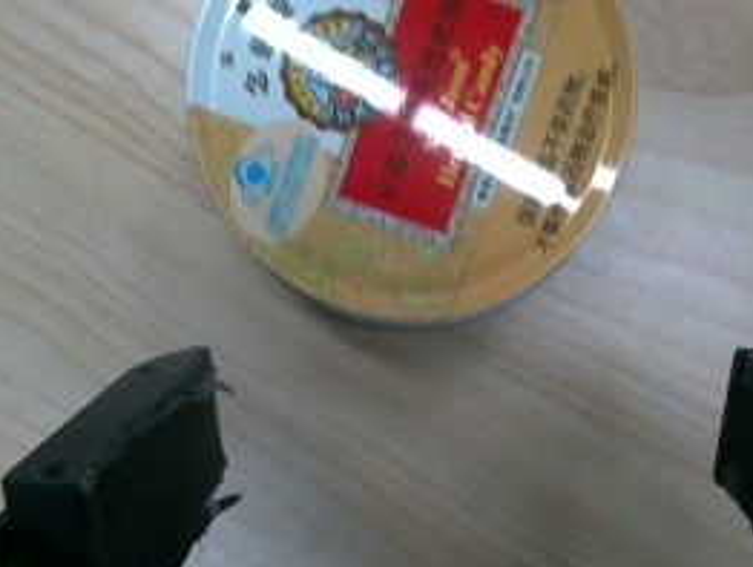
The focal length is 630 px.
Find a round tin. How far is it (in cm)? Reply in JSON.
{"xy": [412, 122], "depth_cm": 9.5}
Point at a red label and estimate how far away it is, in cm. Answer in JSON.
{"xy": [403, 179], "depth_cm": 9.6}
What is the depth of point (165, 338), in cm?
12.2
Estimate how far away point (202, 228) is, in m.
0.120
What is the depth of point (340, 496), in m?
0.123
